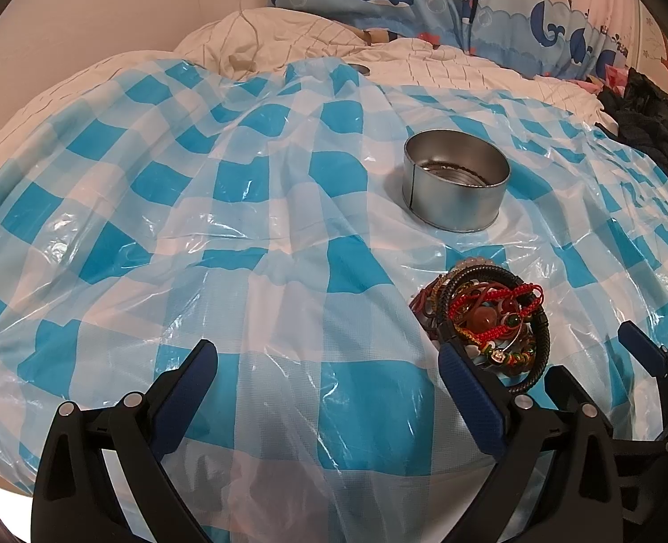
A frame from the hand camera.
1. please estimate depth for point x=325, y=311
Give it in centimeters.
Its depth is about 15.5 centimeters.
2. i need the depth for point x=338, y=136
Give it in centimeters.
27.5 centimeters.
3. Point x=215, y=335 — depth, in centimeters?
Its depth is about 14.7 centimeters.
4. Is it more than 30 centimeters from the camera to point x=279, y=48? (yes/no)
yes
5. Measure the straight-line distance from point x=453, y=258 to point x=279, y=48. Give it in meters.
Best guess: 0.813 meters.
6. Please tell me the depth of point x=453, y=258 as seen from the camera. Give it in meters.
0.193 meters or so.
